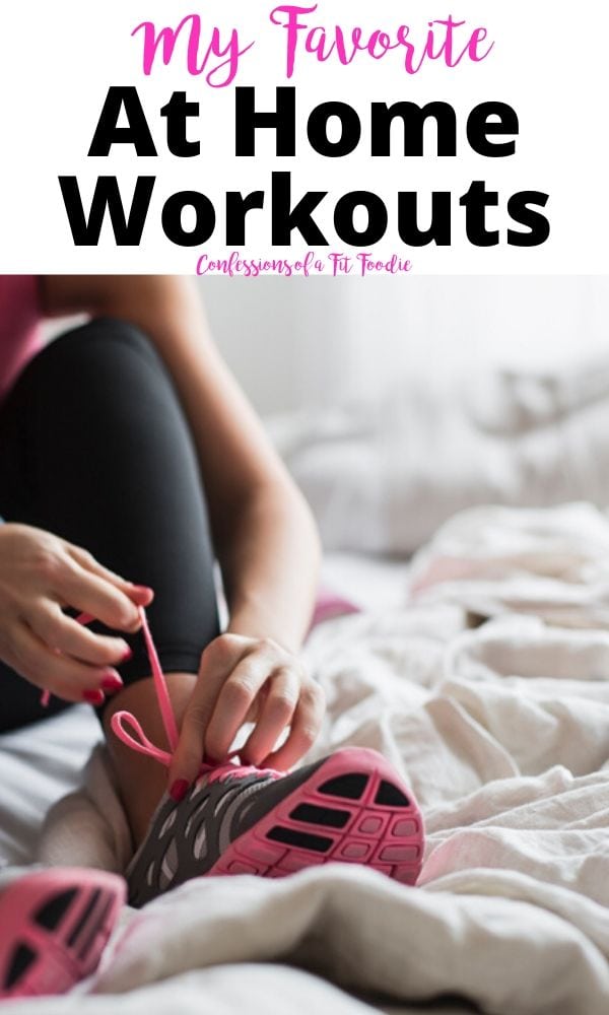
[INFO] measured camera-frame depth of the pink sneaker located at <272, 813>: 1.3 metres
